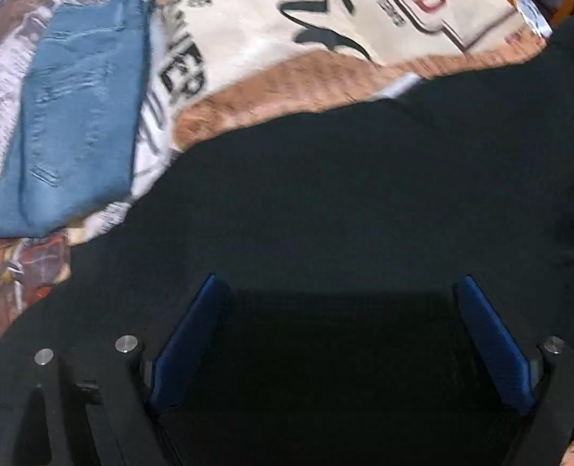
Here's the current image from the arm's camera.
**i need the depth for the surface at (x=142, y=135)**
About 24.0 centimetres

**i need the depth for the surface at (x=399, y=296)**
About 12.0 centimetres

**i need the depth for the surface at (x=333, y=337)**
About 11.8 centimetres

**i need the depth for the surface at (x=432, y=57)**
About 23.0 centimetres

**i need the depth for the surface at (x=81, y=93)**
About 28.0 centimetres

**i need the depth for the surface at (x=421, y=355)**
About 10.7 centimetres

